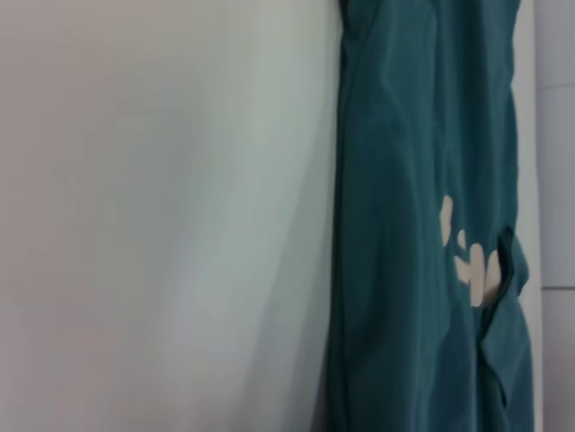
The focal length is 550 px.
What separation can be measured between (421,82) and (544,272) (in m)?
0.795

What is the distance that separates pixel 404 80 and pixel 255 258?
0.414ft

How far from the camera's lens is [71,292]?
0.107m

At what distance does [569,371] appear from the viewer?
88.3 cm

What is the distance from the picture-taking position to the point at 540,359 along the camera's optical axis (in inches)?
34.29

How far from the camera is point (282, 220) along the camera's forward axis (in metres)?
0.180

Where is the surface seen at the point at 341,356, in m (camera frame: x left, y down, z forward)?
(-0.023, 0.051, 0.205)

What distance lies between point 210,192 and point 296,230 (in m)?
0.049

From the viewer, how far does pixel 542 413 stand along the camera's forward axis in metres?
0.851

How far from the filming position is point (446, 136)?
34.4 centimetres

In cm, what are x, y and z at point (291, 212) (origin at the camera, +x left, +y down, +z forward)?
(-0.3, -0.2, 18.5)

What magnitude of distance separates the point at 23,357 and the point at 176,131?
0.063m

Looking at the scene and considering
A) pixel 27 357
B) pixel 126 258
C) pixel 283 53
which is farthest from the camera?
pixel 283 53

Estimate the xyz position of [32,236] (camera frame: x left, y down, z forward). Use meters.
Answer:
(0.045, 0.003, 0.101)

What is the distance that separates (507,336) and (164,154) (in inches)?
15.08

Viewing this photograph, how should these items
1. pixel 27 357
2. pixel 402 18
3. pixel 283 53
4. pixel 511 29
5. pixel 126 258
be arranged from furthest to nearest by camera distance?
pixel 511 29
pixel 402 18
pixel 283 53
pixel 126 258
pixel 27 357

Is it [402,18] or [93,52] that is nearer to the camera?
[93,52]

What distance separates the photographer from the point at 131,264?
0.121 metres

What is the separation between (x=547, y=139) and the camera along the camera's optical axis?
1.012 meters

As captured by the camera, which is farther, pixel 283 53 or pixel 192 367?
pixel 283 53

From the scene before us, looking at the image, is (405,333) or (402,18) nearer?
(405,333)

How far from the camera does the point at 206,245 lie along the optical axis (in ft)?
0.473

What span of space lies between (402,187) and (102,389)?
140 millimetres
